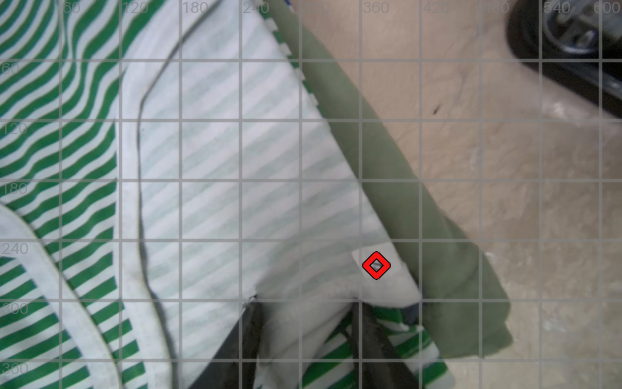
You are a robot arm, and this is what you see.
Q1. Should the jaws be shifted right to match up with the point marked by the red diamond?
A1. Yes

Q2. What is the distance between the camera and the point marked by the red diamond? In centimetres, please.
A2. Estimated at 8.0 cm.

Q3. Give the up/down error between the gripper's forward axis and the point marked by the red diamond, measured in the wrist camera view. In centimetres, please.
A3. Target offset 3.0 cm up.

